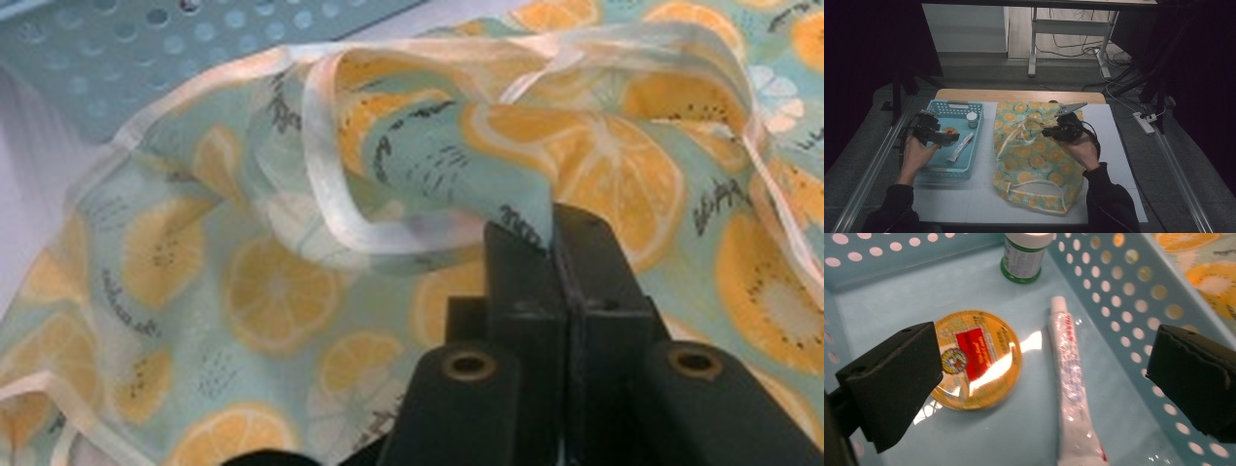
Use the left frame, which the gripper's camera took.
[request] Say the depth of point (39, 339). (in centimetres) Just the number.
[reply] 25.0
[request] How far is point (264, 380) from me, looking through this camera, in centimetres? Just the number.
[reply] 25.1
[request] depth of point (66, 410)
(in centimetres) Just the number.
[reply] 24.6
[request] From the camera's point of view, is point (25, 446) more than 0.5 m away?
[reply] No
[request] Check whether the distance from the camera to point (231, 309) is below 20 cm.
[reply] No
